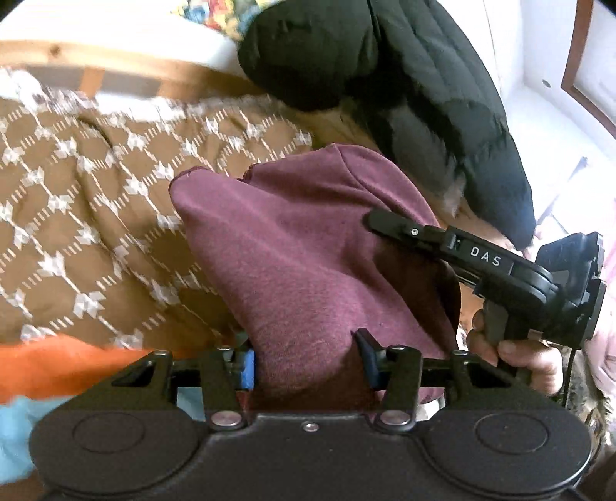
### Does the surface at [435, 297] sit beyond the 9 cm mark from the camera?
Yes

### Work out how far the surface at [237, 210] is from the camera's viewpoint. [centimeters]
19 cm

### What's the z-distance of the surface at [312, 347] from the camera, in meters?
0.13 m

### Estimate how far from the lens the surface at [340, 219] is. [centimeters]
21 cm

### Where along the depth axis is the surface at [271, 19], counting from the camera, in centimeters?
35 cm

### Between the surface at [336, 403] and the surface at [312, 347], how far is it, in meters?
0.03 m

